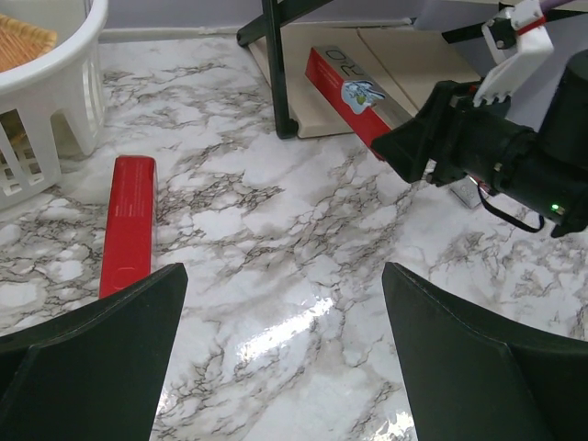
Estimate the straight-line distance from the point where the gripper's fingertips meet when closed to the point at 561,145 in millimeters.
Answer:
231

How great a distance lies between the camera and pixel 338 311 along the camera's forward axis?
0.402 m

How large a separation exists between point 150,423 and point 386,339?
0.329m

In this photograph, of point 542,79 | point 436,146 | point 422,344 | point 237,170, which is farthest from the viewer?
point 542,79

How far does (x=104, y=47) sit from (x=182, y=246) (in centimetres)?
35.1

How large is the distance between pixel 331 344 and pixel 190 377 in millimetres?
144

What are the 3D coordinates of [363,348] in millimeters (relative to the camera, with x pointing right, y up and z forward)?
(72, -134, 388)

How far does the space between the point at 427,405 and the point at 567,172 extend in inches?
10.02

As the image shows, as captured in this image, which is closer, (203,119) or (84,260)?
(84,260)

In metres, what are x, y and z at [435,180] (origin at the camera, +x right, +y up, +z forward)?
(0.137, 0.044, 0.354)

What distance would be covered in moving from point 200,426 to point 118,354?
26.0 cm

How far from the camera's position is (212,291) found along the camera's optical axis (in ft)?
1.232

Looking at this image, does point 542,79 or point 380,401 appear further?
point 542,79

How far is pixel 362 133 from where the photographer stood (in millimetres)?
434

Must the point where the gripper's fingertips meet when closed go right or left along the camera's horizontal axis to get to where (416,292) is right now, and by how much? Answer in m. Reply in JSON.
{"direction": "right", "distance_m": 0.043}

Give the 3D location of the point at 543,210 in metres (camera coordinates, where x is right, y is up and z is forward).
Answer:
(0.199, 0.011, 0.287)

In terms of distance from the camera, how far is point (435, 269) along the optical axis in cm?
47.3

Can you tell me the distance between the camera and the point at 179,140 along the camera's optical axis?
0.469 metres

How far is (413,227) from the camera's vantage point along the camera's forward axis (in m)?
0.501

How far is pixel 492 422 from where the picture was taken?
69 mm

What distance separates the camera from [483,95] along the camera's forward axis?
30.8 cm

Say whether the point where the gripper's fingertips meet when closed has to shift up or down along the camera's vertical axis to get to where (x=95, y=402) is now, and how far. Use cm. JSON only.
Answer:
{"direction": "down", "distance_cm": 2.3}

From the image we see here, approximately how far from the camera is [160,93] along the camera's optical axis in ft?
1.653

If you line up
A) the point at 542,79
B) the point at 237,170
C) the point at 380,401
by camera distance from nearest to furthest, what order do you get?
the point at 380,401, the point at 237,170, the point at 542,79

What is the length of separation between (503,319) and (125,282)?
0.299 m

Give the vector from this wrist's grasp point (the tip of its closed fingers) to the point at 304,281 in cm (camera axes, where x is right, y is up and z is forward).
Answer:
(1.6, -4.6, 26.2)

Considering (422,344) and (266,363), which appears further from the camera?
(266,363)
